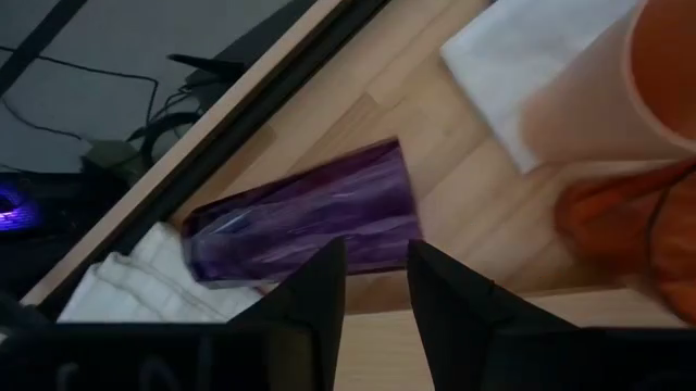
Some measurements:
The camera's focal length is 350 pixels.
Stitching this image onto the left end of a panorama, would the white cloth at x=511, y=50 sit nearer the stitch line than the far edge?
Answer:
yes
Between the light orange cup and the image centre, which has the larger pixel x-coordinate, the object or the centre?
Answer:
the object
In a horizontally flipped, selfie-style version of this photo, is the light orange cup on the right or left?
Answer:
left
